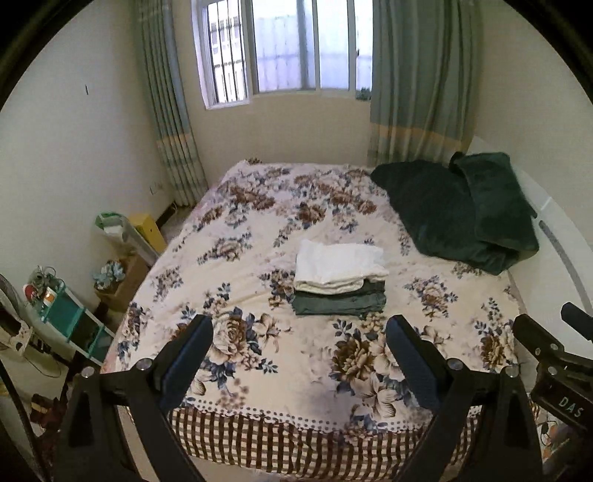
- In this image, which is closer: the point at 194,155 or the floral-print bedspread at 259,230?
- the floral-print bedspread at 259,230
- The point at 259,258 and the point at 372,199: which one is nearer to the camera?
- the point at 259,258
- What's the camera depth reading for the point at 212,317?
- 0.750 meters
